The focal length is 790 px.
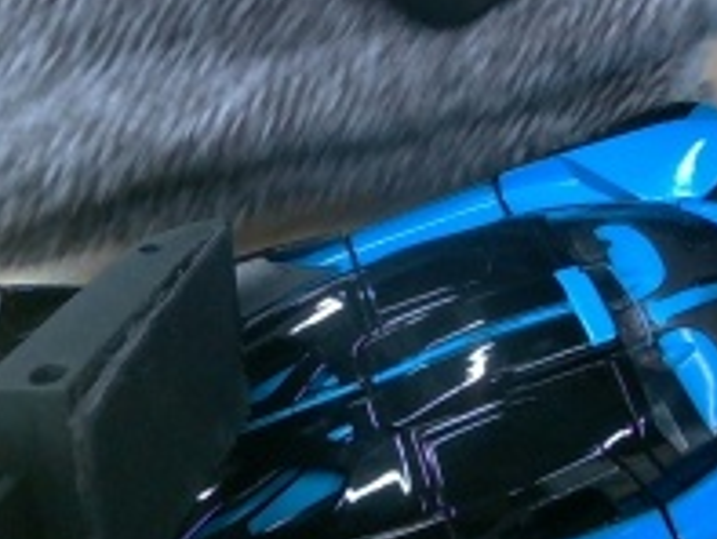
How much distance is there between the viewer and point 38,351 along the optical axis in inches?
2.79

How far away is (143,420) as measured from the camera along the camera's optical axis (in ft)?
0.241

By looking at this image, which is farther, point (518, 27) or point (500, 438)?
point (518, 27)

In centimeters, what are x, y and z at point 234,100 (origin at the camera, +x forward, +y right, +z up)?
(11.9, -1.8, 2.5)

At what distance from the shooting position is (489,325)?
0.100 metres

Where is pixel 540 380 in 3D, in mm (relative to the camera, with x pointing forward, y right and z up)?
(97, 23, -14)

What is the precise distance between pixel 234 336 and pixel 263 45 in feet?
0.161

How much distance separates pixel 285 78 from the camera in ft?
0.393

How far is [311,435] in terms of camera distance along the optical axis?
95 millimetres

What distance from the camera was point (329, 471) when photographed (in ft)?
0.319

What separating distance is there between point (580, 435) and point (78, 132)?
82 millimetres

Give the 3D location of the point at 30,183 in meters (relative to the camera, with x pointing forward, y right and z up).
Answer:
(0.120, -0.047, 0.013)

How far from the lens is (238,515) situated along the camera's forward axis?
0.094 m

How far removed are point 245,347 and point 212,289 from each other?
23 millimetres

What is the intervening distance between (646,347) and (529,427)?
0.063ft

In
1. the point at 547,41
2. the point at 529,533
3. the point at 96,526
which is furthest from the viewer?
the point at 547,41

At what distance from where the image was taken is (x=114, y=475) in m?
0.069

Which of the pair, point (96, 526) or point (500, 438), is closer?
point (96, 526)

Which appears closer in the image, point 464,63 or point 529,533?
point 529,533

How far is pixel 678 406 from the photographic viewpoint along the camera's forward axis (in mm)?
99

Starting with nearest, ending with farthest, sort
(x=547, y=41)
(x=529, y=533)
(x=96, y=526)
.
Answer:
(x=96, y=526), (x=529, y=533), (x=547, y=41)
